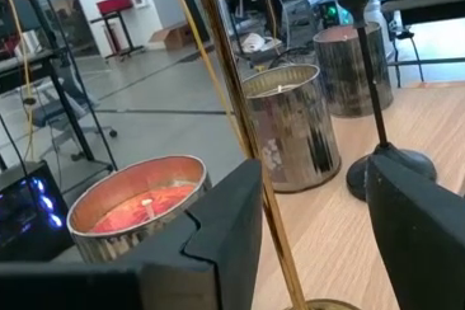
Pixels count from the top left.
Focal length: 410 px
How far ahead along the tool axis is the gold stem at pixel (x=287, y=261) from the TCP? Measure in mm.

46

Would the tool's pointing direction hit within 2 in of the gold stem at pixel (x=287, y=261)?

no

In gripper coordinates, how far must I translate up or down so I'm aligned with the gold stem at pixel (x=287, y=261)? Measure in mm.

down 70

